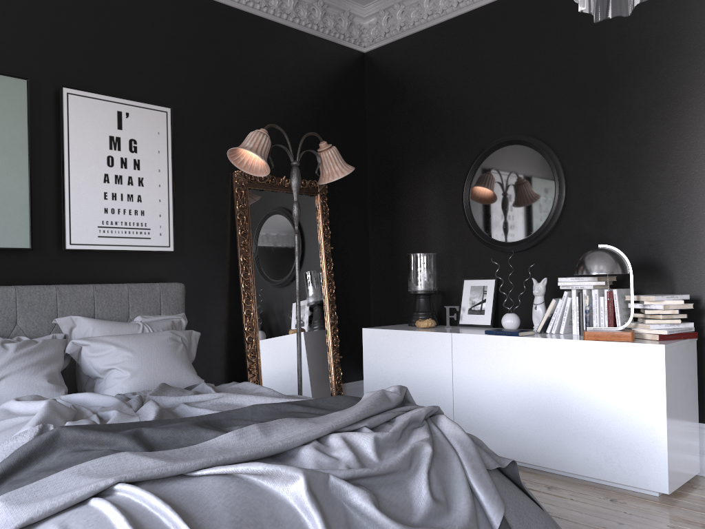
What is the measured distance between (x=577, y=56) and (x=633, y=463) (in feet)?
9.32

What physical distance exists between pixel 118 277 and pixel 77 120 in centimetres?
108

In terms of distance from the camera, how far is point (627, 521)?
10.4 feet

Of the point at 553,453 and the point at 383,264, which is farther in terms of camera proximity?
the point at 383,264

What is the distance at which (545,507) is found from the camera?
3.38 meters

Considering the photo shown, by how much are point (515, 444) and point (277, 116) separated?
3248 millimetres

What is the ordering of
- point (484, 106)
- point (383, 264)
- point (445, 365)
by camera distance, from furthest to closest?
1. point (383, 264)
2. point (484, 106)
3. point (445, 365)

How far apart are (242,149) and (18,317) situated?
172 centimetres

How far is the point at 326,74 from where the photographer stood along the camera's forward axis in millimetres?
5645

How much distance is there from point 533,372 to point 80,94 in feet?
11.5

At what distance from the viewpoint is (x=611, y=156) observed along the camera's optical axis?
4281 mm

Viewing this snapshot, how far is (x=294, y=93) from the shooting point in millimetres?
5373

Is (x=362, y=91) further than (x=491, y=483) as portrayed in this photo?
Yes

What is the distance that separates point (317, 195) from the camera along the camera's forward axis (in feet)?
17.9

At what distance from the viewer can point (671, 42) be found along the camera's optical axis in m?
4.00

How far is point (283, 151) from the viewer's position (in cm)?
527

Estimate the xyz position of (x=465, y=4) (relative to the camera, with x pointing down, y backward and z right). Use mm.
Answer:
(-2280, -5115, 949)

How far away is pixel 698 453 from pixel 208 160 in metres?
3.96

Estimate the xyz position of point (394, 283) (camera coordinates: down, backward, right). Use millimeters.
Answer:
(63, -5759, 393)

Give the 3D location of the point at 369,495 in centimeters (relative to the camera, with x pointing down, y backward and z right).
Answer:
(72, -200, 6)

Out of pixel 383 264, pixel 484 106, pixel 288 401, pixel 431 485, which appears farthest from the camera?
pixel 383 264

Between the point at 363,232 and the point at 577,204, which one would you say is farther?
the point at 363,232

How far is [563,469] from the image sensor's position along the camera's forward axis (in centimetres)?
387
